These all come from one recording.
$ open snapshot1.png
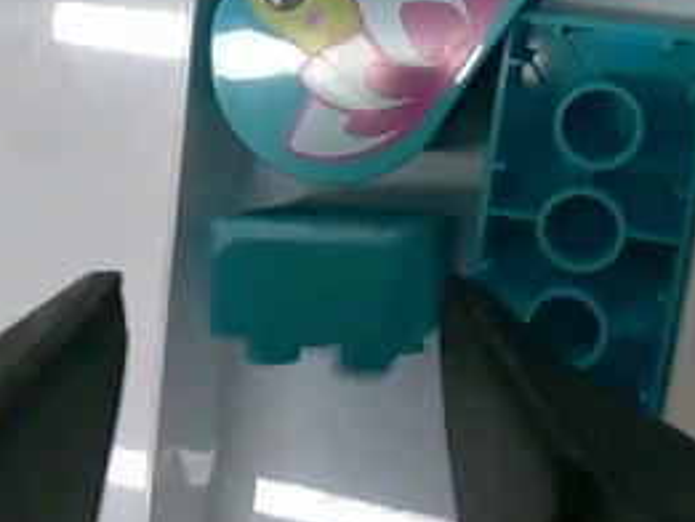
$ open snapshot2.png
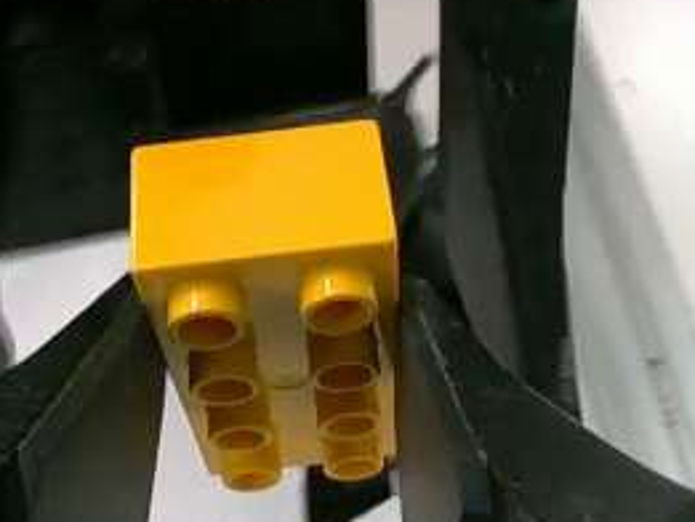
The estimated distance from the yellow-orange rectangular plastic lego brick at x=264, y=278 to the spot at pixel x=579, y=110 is 19.1 inches.
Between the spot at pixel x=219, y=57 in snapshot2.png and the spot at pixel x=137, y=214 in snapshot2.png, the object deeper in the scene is the spot at pixel x=219, y=57 in snapshot2.png.
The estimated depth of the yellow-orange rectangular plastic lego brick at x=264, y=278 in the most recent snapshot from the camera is 5.0 inches.
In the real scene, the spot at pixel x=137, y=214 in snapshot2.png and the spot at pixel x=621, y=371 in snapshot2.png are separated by 15.6 inches, point to point.
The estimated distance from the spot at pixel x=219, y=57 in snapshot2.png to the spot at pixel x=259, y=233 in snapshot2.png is 3.1 inches.
